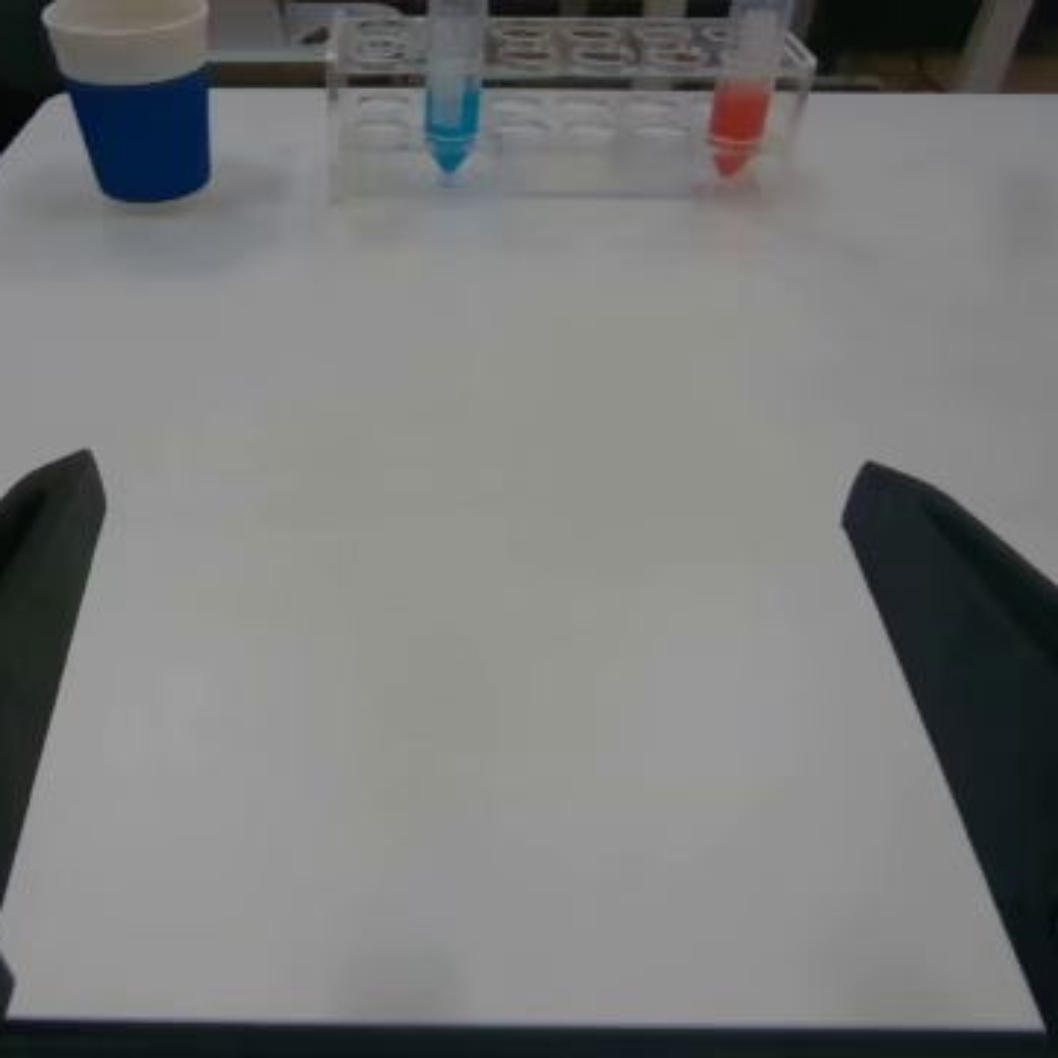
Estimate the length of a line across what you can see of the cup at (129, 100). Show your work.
Real span ≈ 6.4 cm
Edge pixels: (70, 102), (205, 99)
Span in the image = √((205 − 70)² + (102 − 99)²) = 135 px
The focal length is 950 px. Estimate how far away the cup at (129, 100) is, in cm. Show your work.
Distance = focal length × real span / span in the image = 950 × 6.4 / 135 = 45.0 cm
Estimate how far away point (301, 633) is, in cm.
29.0
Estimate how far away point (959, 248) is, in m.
0.47
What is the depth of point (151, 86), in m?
0.45
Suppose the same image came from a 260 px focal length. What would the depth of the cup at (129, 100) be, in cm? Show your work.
Distance = focal length × real span / span in the image = 260 × 6.4 / 135 = 12.3 cm
